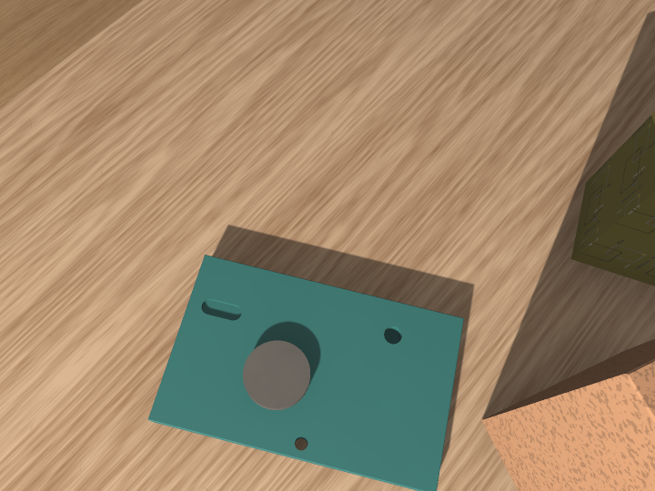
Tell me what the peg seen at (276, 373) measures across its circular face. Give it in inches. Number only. 1.8
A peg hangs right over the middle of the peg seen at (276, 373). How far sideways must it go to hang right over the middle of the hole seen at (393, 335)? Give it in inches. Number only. 3.3
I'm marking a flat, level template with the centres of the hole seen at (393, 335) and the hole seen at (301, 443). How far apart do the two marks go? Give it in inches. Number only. 3.8
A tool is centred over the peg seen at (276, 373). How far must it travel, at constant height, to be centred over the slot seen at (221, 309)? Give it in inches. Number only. 2.4
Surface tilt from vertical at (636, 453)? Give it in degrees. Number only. 0
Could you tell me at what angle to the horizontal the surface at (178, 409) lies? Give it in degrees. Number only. 0
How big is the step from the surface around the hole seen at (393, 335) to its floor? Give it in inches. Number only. 0.4
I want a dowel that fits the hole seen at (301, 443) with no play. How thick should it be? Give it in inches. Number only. 0.3
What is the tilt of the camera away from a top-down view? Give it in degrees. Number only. 22
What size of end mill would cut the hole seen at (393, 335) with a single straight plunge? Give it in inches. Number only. 0.5
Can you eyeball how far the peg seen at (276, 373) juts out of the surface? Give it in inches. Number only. 0.4
